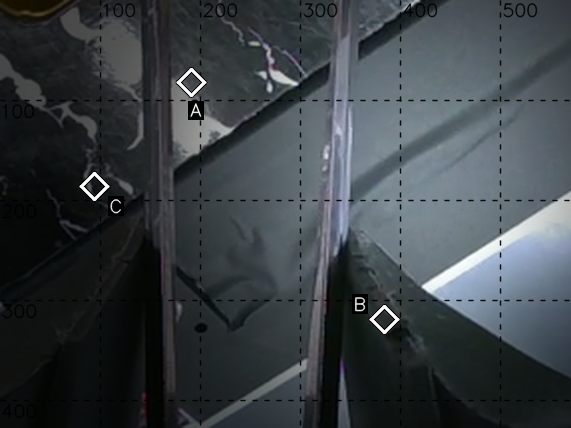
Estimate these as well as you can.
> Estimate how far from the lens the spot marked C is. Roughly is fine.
32 cm
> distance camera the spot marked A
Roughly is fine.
31 cm
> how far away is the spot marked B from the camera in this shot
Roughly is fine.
10 cm
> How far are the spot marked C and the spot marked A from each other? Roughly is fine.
6 cm
